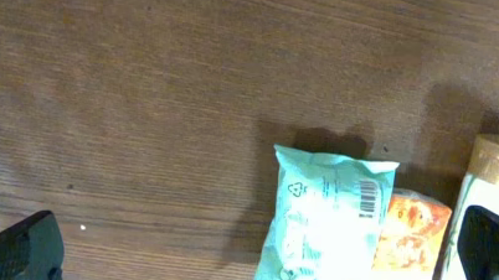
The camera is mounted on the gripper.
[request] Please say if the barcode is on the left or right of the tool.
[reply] Right
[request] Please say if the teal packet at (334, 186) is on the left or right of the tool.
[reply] Right
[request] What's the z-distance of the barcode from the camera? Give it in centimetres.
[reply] 25 centimeters
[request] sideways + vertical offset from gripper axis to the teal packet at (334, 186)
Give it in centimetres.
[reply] Right: 4 centimeters, down: 9 centimeters
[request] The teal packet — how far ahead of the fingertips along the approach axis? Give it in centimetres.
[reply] 13 centimeters
